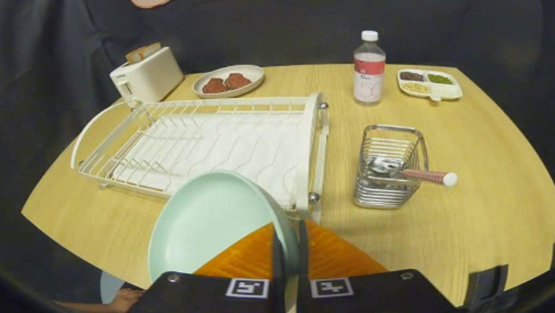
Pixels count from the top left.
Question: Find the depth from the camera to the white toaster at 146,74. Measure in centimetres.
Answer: 56.8 centimetres

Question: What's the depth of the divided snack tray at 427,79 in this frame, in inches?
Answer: 20.5 inches

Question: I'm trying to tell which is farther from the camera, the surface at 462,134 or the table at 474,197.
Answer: the surface at 462,134

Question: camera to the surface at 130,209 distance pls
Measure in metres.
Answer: 0.392 metres

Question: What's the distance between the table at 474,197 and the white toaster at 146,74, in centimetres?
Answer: 79.3 centimetres

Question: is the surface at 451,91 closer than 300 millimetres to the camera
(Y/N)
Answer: N

